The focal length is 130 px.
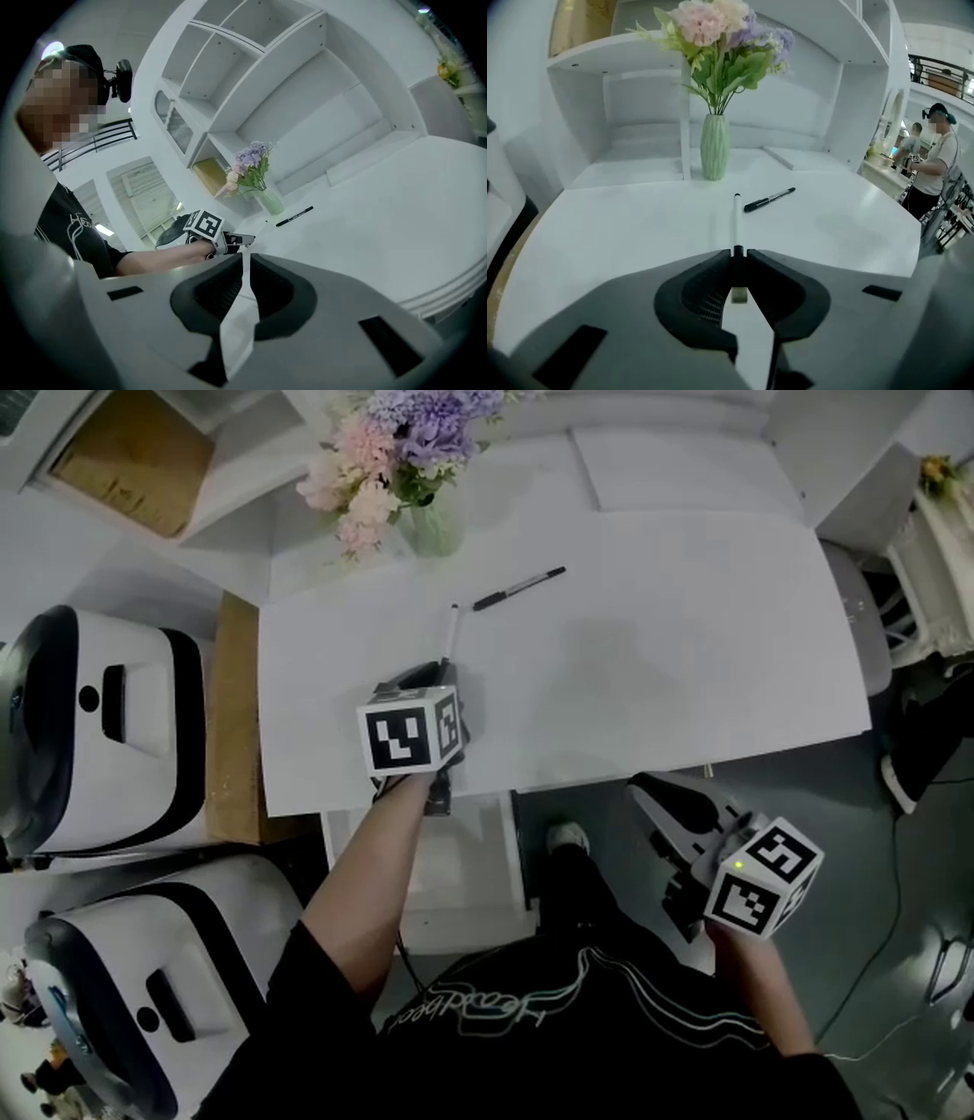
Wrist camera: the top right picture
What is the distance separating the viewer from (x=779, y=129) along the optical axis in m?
0.522

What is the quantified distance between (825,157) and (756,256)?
0.694 metres

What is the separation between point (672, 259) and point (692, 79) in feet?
0.784

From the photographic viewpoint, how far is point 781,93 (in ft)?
1.399

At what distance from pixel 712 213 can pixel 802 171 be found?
12.67 inches

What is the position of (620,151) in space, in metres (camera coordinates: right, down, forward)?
(-0.351, -0.131, 0.341)

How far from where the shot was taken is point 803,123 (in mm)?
533

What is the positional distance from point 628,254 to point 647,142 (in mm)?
400

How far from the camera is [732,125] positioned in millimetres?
452

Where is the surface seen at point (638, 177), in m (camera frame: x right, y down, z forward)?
(-0.200, -0.036, 0.256)

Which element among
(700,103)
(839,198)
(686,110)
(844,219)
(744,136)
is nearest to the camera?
(686,110)

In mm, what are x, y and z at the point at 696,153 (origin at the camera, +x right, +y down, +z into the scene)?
(-105, -126, 390)

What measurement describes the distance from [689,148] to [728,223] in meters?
0.154

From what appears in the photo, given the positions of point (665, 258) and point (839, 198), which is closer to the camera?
point (665, 258)

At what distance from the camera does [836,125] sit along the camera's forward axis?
52.9 centimetres

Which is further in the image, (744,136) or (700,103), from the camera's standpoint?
(744,136)

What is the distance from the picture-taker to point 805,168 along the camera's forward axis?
0.394 meters

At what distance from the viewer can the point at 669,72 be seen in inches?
11.75

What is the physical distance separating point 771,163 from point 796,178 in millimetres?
100

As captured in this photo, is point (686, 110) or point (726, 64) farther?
point (686, 110)

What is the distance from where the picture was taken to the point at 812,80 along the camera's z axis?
408 mm

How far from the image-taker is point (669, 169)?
0.960ft

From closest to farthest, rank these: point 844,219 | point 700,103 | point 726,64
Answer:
point 726,64
point 844,219
point 700,103
